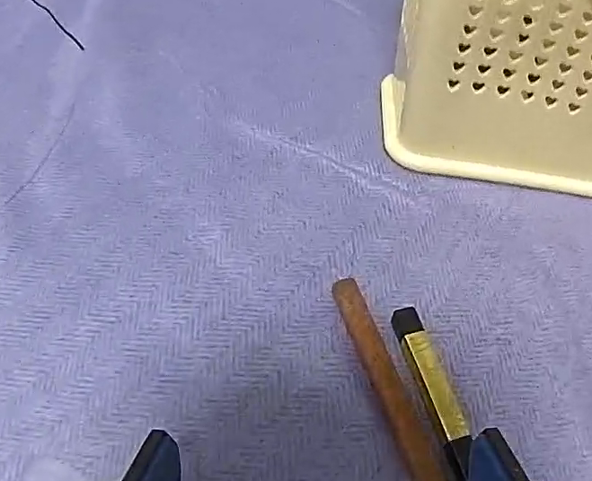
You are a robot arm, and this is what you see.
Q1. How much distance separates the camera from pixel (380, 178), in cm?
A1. 19.3

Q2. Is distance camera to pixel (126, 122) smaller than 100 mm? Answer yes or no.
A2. no

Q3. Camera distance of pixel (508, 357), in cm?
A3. 14.9

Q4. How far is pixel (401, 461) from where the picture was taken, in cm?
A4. 12.8

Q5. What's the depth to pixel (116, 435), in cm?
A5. 12.9

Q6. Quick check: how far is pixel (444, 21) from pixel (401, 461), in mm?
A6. 126

